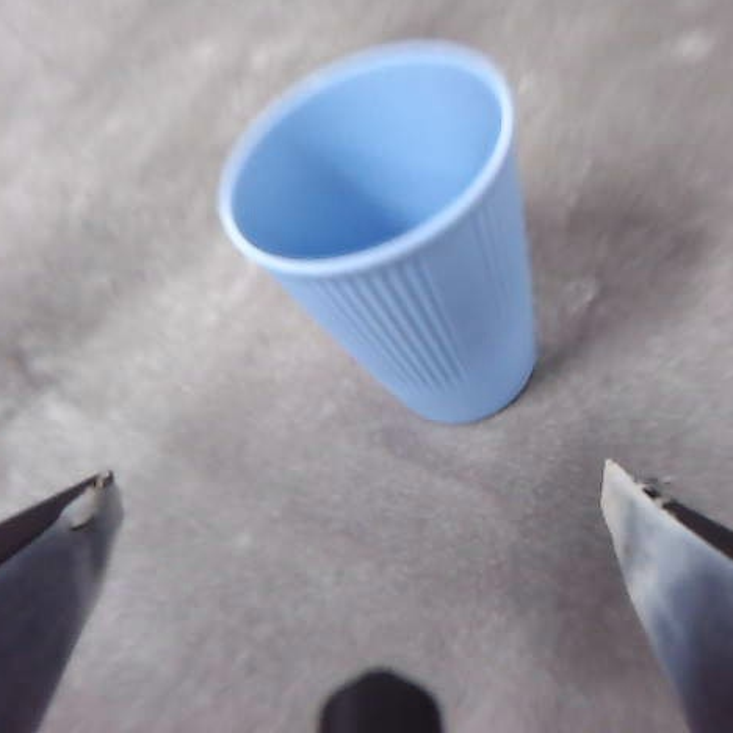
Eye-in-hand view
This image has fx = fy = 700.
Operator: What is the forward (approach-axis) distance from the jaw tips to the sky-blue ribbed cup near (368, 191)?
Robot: 13.1cm
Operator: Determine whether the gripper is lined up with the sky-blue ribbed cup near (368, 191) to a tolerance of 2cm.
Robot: no
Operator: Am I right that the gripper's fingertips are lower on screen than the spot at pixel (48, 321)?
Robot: yes
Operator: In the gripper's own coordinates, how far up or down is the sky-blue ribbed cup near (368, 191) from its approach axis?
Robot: 3.7cm up
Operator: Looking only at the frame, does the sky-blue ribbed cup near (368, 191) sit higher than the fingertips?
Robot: yes
